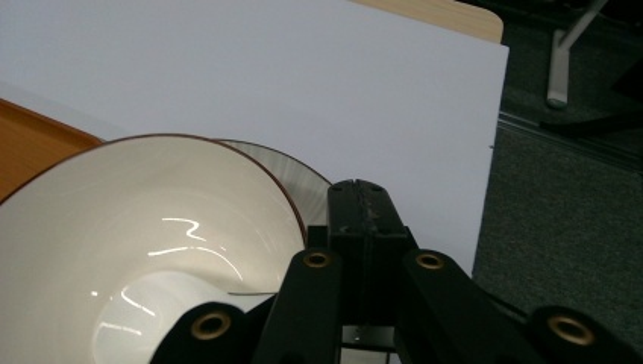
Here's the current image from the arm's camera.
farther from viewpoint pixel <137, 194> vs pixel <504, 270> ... pixel <504, 270>
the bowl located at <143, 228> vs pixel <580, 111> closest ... the bowl located at <143, 228>
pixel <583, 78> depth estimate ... 1422 mm
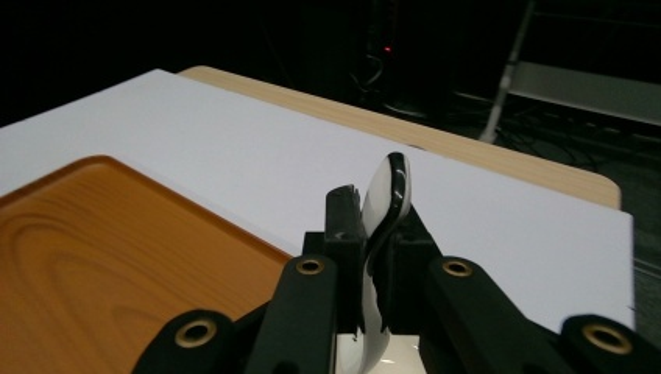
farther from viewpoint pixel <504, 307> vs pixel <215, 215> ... pixel <215, 215>
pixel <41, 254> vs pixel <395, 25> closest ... pixel <41, 254>
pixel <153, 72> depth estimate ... 686 mm
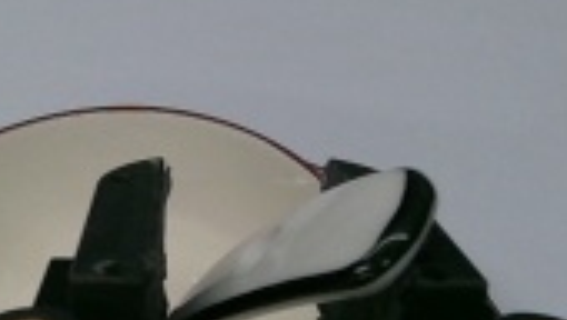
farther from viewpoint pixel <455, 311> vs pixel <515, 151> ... pixel <515, 151>
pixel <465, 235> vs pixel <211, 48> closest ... pixel <465, 235>
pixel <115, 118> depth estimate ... 167 mm
